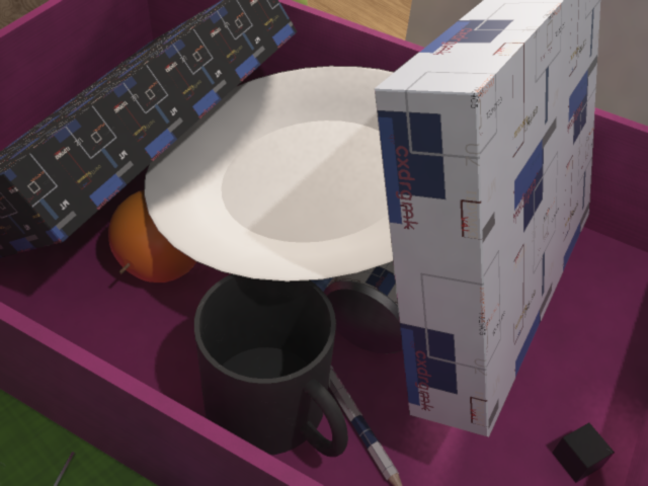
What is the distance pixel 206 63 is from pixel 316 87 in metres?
0.11

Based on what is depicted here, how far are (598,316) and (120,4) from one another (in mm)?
539

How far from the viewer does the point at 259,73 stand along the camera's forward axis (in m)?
0.73

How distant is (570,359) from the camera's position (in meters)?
0.55

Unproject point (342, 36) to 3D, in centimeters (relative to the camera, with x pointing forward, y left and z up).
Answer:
(64.8, -1.7, 18.9)

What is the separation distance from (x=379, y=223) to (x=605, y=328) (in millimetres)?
219

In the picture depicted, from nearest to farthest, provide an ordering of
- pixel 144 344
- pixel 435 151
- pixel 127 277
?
1. pixel 435 151
2. pixel 144 344
3. pixel 127 277

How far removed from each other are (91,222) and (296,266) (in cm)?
24.0

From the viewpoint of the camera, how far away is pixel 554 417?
1.704ft

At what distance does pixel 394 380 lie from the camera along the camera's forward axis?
0.53m

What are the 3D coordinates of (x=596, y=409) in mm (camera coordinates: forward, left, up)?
(526, -203, -124)

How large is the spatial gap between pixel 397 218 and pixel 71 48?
1.470ft

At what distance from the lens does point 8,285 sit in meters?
0.57

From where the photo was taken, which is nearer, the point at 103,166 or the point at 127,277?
the point at 103,166

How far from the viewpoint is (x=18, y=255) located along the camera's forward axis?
1.929ft

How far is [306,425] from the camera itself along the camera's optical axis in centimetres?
47.2

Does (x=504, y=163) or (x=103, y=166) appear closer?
(x=504, y=163)

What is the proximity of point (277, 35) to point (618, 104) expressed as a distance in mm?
596

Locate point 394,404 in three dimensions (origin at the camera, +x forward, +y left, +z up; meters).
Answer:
(0.518, -0.052, -0.118)

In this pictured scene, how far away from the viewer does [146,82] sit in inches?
20.01

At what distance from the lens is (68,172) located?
0.46 metres

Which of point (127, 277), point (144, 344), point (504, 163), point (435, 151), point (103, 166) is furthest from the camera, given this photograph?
point (127, 277)

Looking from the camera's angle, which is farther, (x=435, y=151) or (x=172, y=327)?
(x=172, y=327)
